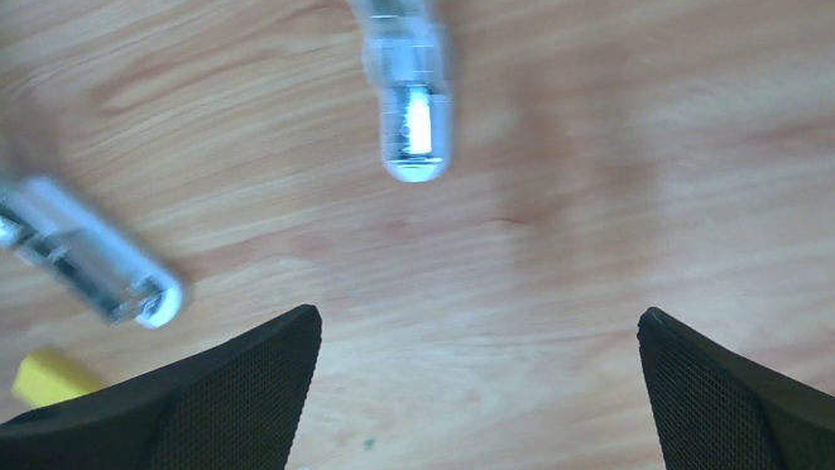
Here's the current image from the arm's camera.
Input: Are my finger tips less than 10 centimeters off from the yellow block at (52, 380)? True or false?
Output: False
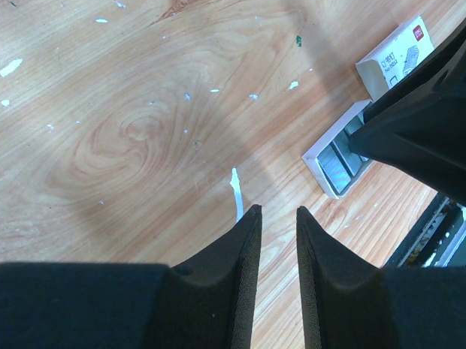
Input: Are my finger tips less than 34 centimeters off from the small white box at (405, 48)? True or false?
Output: True
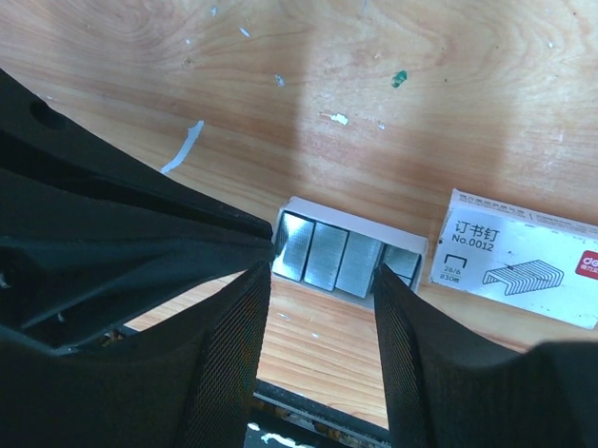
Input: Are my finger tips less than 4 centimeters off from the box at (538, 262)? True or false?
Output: False
